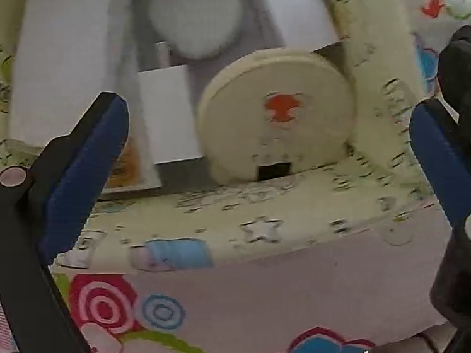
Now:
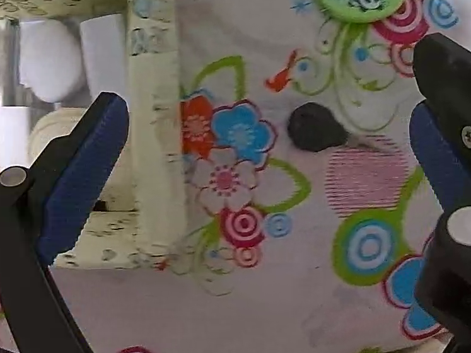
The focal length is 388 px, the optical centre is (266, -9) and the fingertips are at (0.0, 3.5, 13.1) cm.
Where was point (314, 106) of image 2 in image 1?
[468, 29]
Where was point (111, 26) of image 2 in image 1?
out of view
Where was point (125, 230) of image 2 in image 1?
[358, 182]
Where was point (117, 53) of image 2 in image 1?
out of view
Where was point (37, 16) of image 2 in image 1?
out of view
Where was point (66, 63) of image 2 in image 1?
[220, 10]
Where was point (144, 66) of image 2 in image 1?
out of view
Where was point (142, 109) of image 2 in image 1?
[396, 22]
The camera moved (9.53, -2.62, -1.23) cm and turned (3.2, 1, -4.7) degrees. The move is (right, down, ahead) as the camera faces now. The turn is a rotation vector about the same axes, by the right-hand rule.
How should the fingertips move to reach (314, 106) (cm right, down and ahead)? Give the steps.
In image 1: (468, 29)
Lens distortion: too large to triangulate
Depth ≈ 24.2 cm
Right of the camera ≈ 3.1 cm
Down from the camera ≈ 7.5 cm
From the fingertips = (right, down, depth) - fingertips = (3.1, 7.5, 24.2) - (0.0, 3.5, 13.1) = (3.1, 4.0, 11.1) cm
Between the fingers? no
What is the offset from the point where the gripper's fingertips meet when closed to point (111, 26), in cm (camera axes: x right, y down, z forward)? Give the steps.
In image 1: out of view, so can't triangulate
Depth ≈ 20.5 cm
Right of the camera ≈ -8.7 cm
Down from the camera ≈ 2.0 cm
From the fingertips = (right, down, depth) - fingertips = (-8.7, 2.0, 20.5) - (0.0, 3.5, 13.1) = (-8.7, -1.5, 7.4) cm
Between the fingers? no
